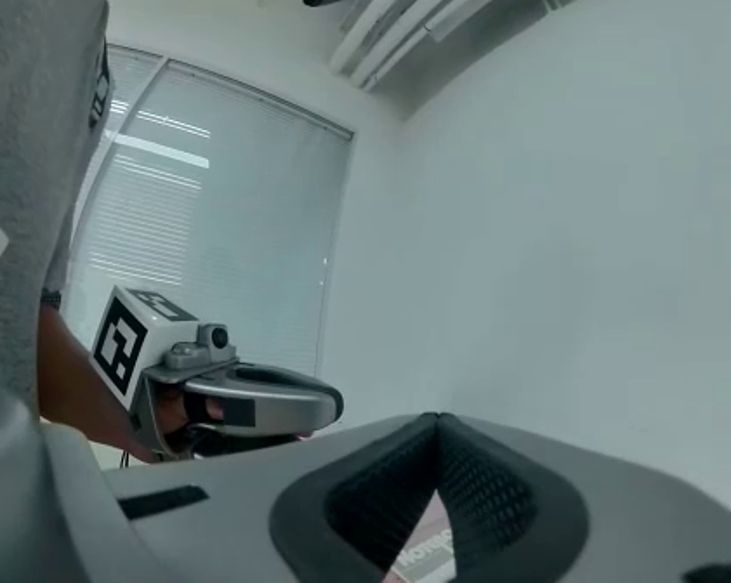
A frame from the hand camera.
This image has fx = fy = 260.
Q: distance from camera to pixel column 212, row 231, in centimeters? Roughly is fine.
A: 97 centimeters
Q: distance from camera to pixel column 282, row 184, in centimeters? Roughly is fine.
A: 109 centimeters
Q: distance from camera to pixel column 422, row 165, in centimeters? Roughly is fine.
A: 113 centimeters
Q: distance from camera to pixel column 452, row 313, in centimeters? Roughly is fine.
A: 82 centimeters
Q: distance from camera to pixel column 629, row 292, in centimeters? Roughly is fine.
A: 36 centimeters
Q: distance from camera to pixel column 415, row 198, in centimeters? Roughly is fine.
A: 113 centimeters
